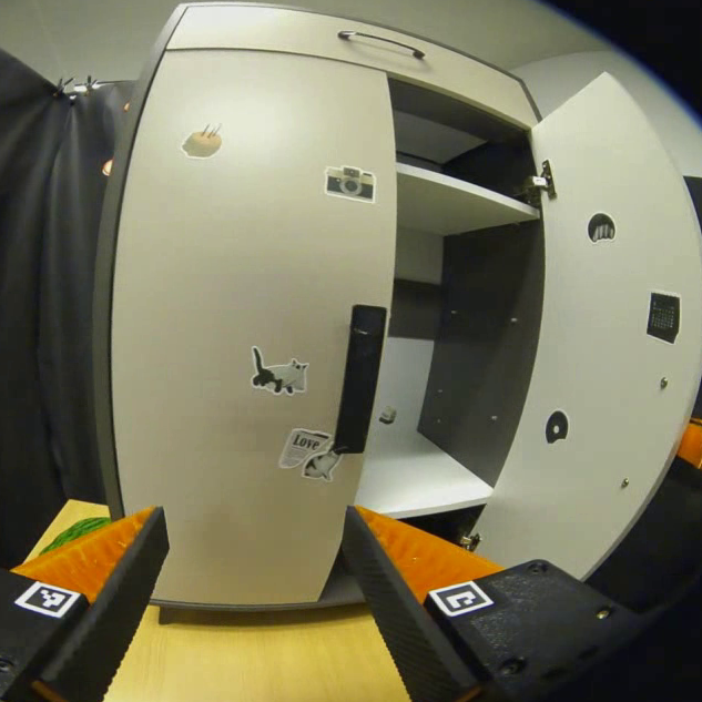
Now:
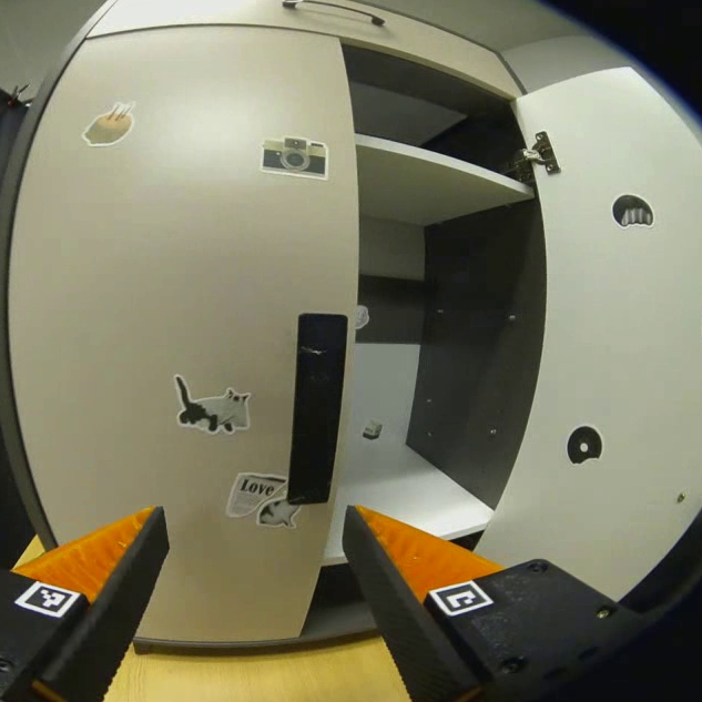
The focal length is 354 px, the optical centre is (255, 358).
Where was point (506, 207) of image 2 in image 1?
[514, 225]
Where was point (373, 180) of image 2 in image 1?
[407, 198]
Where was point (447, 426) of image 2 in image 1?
[454, 413]
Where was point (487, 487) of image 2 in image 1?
[487, 466]
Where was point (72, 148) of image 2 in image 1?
[170, 157]
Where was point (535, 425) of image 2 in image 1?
[527, 411]
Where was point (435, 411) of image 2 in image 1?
[444, 400]
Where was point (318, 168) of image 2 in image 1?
[368, 193]
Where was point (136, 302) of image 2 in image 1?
[225, 288]
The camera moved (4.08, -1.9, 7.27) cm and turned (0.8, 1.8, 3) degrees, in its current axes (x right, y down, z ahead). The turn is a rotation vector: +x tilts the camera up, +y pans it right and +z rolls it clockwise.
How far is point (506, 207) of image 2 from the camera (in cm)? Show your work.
Match in image 1: (514, 225)
Lens distortion: too large to triangulate
Depth by eye ≈ 33.2 cm
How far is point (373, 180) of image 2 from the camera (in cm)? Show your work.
Match in image 1: (407, 198)
Lens distortion: too large to triangulate
Depth by eye ≈ 34.8 cm
